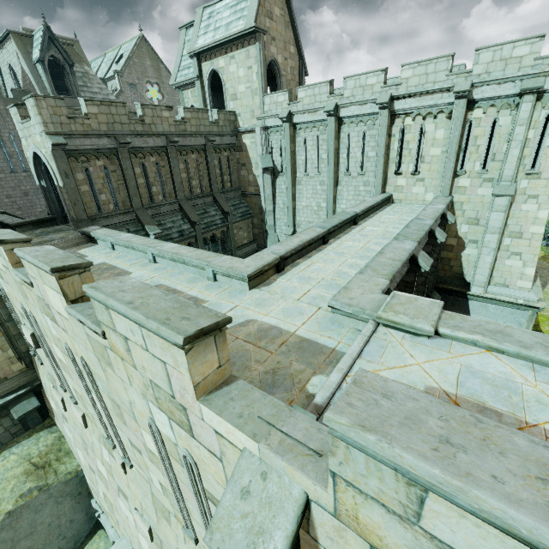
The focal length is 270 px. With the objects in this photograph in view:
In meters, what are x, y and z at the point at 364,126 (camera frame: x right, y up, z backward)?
(5.51, 9.01, -16.72)

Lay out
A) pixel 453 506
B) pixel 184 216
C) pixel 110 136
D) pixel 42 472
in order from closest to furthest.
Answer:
1. pixel 453 506
2. pixel 42 472
3. pixel 110 136
4. pixel 184 216

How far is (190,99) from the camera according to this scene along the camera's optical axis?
78.3 ft

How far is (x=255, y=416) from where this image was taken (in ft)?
9.64

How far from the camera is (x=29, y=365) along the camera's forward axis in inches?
514

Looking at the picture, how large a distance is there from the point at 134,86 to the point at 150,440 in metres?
57.2

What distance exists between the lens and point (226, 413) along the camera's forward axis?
2967 millimetres

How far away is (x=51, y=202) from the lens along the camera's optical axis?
16000 mm

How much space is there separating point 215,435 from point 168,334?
53.4 inches

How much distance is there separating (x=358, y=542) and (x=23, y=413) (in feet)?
52.6

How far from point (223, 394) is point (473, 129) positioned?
685 inches

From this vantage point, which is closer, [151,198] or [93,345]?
[93,345]

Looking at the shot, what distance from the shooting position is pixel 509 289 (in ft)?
49.1

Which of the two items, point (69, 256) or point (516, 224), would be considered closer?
point (69, 256)

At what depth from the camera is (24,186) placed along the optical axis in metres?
28.3

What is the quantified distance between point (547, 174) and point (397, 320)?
14.4 metres

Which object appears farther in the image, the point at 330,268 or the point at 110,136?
the point at 110,136

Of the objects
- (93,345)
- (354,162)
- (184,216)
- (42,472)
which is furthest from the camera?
(184,216)

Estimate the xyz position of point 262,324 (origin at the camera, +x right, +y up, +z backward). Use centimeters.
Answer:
(-28, -112, -613)

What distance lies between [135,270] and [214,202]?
13386 millimetres

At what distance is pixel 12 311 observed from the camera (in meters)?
11.3

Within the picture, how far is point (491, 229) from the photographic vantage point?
1439 cm

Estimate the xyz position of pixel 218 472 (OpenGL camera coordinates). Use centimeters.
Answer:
(-74, -259, -360)
